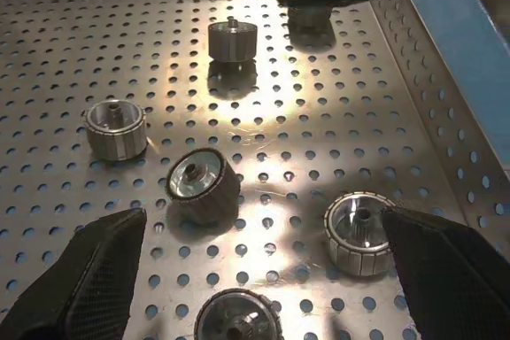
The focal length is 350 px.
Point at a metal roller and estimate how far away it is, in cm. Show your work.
Location: (115, 122)
Opposite edges: (114, 99), (116, 160)
Apparent size = sqrt((116 - 114)^2 + (160 - 99)^2) = 61 px
Actual size: about 3.9 cm
Distance from the camera = focal length * actual size / apparent size = 350 * 3.9 / 61 = 22.4 cm
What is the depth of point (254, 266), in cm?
17.7
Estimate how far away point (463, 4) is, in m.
0.268
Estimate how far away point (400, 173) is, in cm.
19.9
